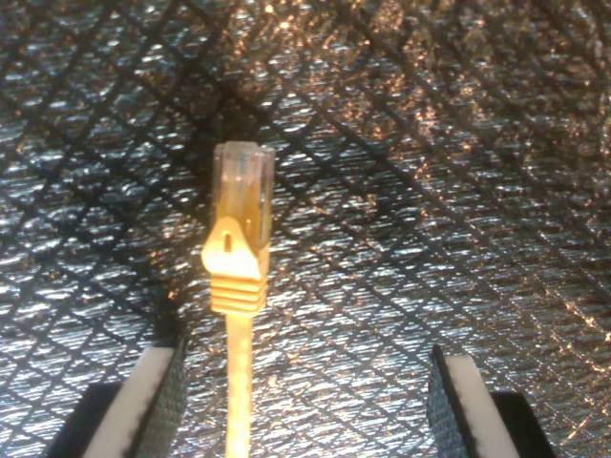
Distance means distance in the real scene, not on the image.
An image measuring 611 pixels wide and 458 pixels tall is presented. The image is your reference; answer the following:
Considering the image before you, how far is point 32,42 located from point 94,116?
1.7cm

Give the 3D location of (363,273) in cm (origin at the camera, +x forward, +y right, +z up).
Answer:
(14.6, 1.3, -1.2)

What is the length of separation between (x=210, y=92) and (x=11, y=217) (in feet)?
0.164

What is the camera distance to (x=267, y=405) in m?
0.158

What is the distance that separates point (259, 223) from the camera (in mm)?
121

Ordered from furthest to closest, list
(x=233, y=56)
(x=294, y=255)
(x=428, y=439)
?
(x=428, y=439)
(x=294, y=255)
(x=233, y=56)

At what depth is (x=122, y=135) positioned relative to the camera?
121 millimetres

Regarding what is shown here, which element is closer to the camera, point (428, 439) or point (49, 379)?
point (49, 379)

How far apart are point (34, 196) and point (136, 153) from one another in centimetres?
2.3

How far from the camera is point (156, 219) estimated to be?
0.130 meters

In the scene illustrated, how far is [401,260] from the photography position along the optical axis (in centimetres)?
14.6

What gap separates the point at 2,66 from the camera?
11.1 centimetres

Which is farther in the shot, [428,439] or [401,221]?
[428,439]

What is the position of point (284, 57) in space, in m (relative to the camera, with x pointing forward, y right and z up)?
(0.119, -0.006, 0.035)

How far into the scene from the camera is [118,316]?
139 millimetres

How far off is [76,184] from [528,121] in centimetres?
10.1

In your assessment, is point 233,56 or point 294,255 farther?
point 294,255

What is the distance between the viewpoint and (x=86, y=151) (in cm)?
12.1

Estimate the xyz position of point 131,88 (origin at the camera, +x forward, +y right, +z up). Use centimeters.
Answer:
(11.7, -3.6, 2.8)

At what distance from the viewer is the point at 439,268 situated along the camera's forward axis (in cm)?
14.9

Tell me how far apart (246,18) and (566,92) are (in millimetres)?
74

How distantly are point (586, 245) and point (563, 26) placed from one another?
58mm

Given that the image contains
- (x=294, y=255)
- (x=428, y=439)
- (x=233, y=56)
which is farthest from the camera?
(x=428, y=439)
